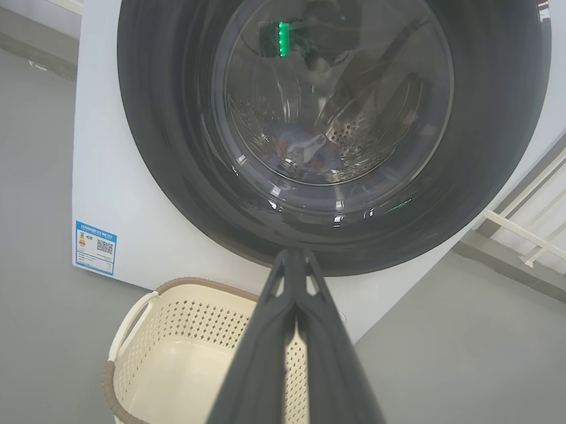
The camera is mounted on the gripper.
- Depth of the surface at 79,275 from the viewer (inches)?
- 22 inches.
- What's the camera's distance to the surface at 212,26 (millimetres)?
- 319 millimetres.
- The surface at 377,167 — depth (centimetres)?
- 41 centimetres.
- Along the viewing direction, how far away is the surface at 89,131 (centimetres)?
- 40 centimetres.
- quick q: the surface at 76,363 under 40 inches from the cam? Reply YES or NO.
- YES.
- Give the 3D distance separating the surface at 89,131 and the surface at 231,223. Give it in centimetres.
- 23 centimetres.
